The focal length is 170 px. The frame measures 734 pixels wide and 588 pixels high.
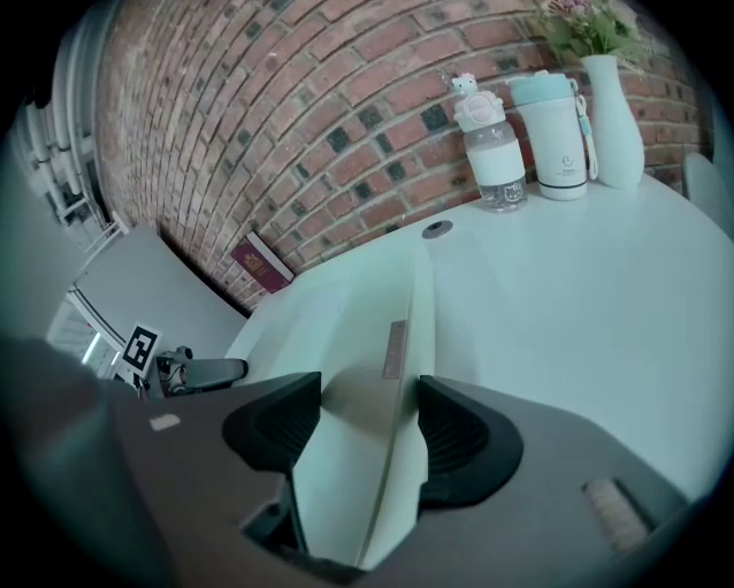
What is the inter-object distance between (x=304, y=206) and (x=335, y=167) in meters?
0.134

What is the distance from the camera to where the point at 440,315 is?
0.568ft

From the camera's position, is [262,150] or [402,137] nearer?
[402,137]

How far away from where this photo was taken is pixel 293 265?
57.3cm

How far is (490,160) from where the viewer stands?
0.537 ft

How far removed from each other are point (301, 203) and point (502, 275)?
1.454ft

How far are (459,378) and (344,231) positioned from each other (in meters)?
0.409

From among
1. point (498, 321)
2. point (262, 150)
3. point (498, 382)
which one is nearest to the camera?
point (498, 382)

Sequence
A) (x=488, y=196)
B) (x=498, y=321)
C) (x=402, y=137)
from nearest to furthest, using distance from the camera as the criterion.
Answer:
(x=498, y=321)
(x=488, y=196)
(x=402, y=137)

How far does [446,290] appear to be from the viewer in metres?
0.189

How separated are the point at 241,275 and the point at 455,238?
864 mm

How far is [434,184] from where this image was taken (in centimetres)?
29.9

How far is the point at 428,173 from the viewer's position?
28.5cm

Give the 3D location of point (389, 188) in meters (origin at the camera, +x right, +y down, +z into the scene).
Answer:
(0.047, -0.221, 0.327)

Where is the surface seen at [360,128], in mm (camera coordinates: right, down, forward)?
(-13, -309, 248)

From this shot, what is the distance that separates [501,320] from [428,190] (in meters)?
0.296

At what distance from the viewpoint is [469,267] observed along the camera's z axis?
0.622 ft

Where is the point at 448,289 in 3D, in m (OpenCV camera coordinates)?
(0.094, -0.005, 0.189)

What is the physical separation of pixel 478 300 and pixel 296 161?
43.6 cm

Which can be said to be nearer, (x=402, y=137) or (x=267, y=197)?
(x=402, y=137)

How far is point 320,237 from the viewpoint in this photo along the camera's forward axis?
18.23 inches

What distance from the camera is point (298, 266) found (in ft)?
1.877

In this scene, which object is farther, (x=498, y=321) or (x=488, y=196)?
(x=488, y=196)
